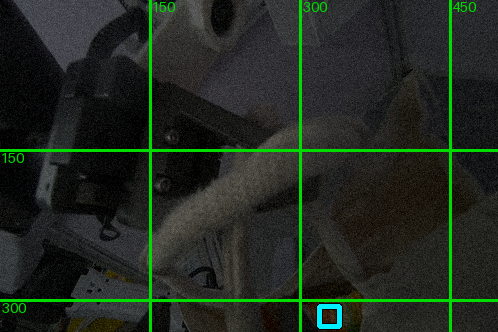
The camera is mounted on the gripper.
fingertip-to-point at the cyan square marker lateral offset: 135 millimeters right.
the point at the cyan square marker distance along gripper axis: 110 millimeters.
